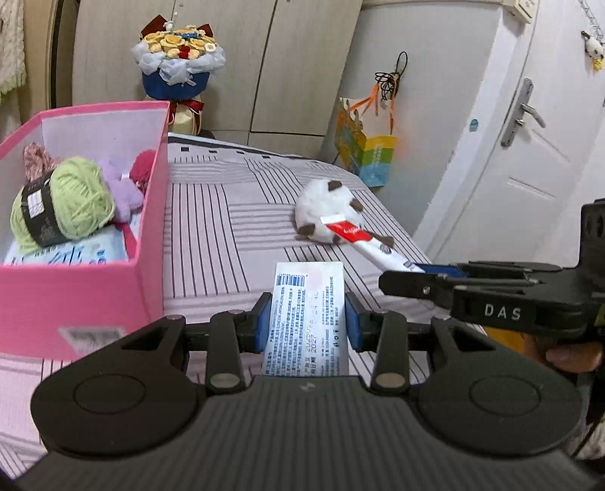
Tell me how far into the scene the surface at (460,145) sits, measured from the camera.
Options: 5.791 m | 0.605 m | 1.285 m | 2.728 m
0.605 m
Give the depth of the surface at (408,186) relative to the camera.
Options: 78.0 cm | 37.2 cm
78.0 cm
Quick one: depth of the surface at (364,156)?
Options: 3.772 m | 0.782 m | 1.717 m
0.782 m
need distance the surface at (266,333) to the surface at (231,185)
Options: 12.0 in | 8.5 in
12.0 in
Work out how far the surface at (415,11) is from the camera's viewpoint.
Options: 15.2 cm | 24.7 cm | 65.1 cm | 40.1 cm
65.1 cm
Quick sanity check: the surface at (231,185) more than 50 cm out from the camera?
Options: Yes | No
No
